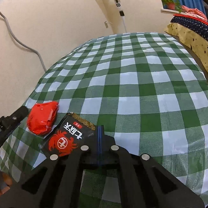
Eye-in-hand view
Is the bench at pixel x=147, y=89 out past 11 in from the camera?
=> No
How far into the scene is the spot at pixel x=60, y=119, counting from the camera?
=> About 15.8 cm
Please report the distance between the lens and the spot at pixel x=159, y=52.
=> About 19.6 cm
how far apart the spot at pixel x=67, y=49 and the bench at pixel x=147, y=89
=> About 43.5 cm
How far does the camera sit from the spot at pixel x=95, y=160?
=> About 6.9 cm
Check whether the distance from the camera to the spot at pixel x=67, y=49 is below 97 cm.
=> Yes
